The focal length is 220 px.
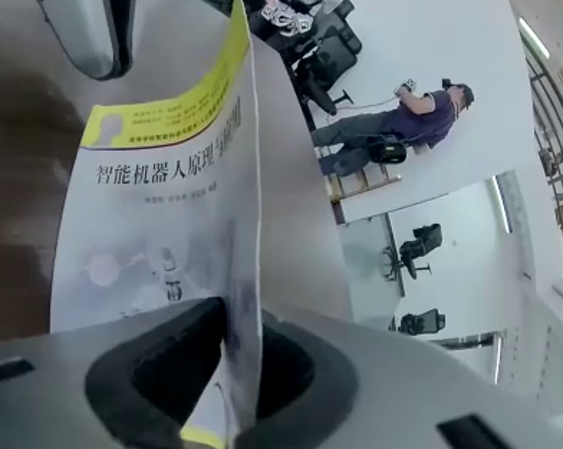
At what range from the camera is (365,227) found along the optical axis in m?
3.604

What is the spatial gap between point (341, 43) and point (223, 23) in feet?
7.379

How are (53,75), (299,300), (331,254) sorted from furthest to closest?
(331,254)
(299,300)
(53,75)

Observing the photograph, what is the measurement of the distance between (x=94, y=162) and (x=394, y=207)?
8.233 feet

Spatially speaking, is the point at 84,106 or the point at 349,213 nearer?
the point at 84,106

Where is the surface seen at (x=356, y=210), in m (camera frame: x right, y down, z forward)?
(0.843, -0.147, 2.458)

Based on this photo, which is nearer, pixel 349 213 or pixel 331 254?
pixel 331 254

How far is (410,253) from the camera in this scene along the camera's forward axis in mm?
4073

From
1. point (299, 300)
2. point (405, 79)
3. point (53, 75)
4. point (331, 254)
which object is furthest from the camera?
point (405, 79)

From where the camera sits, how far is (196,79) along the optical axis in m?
0.250

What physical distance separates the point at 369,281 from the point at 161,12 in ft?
11.921

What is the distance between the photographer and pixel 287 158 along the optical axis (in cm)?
39.7

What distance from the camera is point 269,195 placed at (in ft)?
1.059

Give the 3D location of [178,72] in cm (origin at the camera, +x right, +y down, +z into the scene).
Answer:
(-13.1, -20.7, 22.7)

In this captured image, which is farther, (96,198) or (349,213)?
(349,213)

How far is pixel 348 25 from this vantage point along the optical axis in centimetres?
176.5

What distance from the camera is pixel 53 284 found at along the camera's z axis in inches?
3.78

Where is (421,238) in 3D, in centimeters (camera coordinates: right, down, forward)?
(267.4, 32.2, 403.3)

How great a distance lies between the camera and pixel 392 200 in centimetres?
224.0

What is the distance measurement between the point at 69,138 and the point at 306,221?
36.0cm

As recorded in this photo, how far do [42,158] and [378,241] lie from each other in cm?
453.9

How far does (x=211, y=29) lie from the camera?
1.035 feet

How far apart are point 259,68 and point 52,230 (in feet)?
1.634
